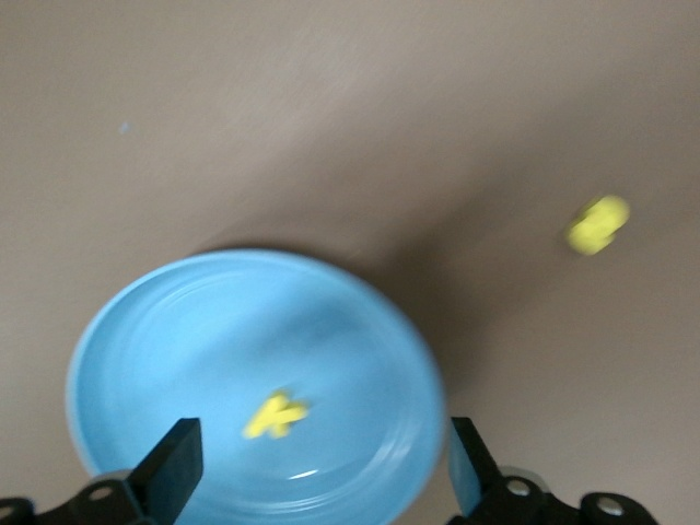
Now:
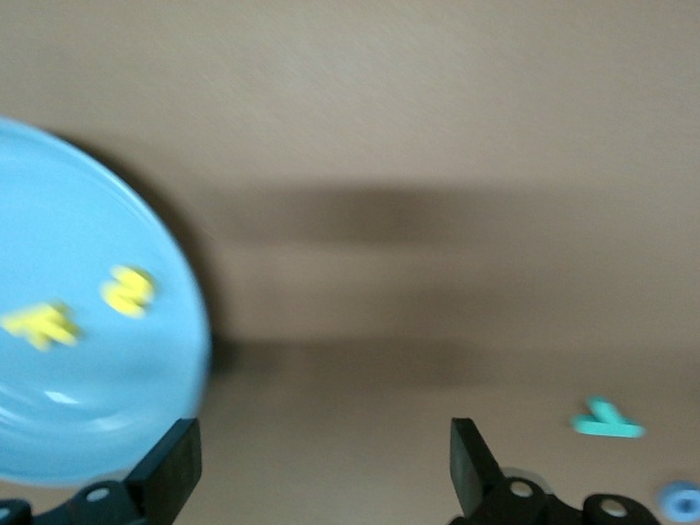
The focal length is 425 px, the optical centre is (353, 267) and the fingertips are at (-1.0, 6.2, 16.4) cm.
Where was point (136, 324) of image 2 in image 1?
[347, 368]
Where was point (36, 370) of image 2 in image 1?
[296, 454]
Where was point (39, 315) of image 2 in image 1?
[269, 411]
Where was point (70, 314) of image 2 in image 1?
[290, 394]
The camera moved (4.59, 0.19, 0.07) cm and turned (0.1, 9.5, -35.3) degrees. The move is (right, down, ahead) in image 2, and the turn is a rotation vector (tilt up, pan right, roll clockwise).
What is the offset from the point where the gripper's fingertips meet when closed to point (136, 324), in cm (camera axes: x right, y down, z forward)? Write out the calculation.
Same point in image 1: (347, 368)
Lens distortion: small
With the camera's turn undone = (347, 368) rotated by (-0.1, -9.5, 35.3) degrees = (220, 327)
Disparity in x = 220 - 136 = 84 px
Pixels from centre = 220 - 353 = -133 px
Depth = (focal length * move right - pixels from centre * move ahead) / disparity = (425 * 4.59 - (-133) * 0.07) / 84 = (1950.75 - (-9.31)) / 84 = 1960.06 / 84 = 23.3 cm
Right of the camera = (x - centre x) * depth / focal length = (136 - 353) * 23.3 / 425 = -11.9 cm
Down from the camera = (y - centre y) * depth / focal length = (324 - 267) * 23.3 / 425 = 3.1 cm
From the fingertips = (right, down, depth) - fingertips = (-11.9, 3.1, 23.3) - (-1.0, 6.2, 16.4) = (-10.9, -3.1, 6.9) cm
Would closing now pinch that exact spot? no
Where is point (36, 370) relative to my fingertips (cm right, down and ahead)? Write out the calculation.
Same point in image 1: (296, 454)
Lens distortion: small
With the camera's turn undone = (296, 454) rotated by (-0.1, -9.5, 35.3) degrees = (121, 373)
Disparity in x = 121 - 36 = 85 px
Pixels from centre = 121 - 353 = -232 px
Depth = (focal length * move right - pixels from centre * move ahead) / disparity = (425 * 4.59 - (-232) * 0.07) / 85 = (1950.75 - (-16.24)) / 85 = 1966.99 / 85 = 23.1 cm
Right of the camera: about -17.4 cm
Down from the camera: about 5.7 cm
From the fingertips = (right, down, depth) - fingertips = (-17.4, 5.7, 23.1) - (-1.0, 6.2, 16.4) = (-16.4, -0.5, 6.7) cm
Would closing now pinch that exact spot? no
